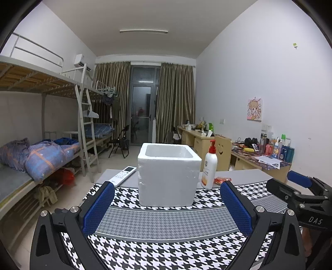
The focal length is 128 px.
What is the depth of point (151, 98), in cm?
389.6
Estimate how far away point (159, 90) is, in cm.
370.3
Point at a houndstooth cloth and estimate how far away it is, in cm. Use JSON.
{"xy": [166, 220], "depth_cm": 30.8}
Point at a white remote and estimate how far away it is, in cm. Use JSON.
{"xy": [123, 175], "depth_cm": 51.0}
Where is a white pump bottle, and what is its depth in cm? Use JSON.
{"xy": [209, 166], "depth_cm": 46.1}
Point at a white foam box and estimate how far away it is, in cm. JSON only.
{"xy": [169, 176], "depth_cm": 34.1}
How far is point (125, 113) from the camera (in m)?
3.698
